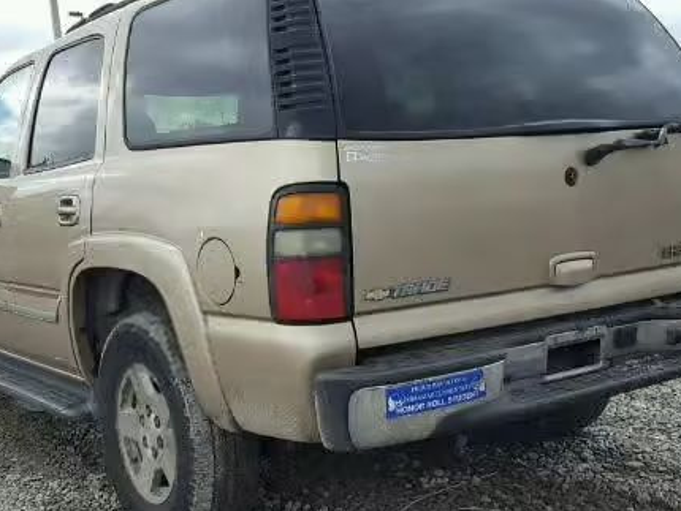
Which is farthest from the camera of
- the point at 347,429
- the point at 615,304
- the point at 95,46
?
the point at 95,46

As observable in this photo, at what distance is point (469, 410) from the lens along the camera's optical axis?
9.19ft

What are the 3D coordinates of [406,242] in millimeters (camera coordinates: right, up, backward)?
(192, 37, -2789)

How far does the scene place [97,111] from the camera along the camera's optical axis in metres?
3.74

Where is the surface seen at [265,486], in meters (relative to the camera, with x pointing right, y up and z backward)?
(-0.31, -0.94, -3.86)

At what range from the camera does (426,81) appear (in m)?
2.97

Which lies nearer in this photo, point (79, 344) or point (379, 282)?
point (379, 282)

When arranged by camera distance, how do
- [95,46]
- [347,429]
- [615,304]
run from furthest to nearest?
[95,46], [615,304], [347,429]

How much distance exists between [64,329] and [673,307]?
7.72 ft

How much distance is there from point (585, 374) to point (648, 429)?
1.49 meters

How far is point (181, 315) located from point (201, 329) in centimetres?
12

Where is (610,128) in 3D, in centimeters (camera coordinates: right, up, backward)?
(92, 43, -325)

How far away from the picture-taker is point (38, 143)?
14.0 feet

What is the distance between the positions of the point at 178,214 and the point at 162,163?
25 centimetres

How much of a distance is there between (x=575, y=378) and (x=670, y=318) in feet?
1.51

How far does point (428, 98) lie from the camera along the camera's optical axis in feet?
9.62

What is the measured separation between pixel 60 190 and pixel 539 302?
197 cm

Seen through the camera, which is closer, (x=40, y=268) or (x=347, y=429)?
(x=347, y=429)

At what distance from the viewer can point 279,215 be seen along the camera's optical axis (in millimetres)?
2708

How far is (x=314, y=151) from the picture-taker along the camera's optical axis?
8.89 feet

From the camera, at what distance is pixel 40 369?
4420mm

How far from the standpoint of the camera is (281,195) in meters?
2.72

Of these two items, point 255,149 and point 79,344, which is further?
point 79,344
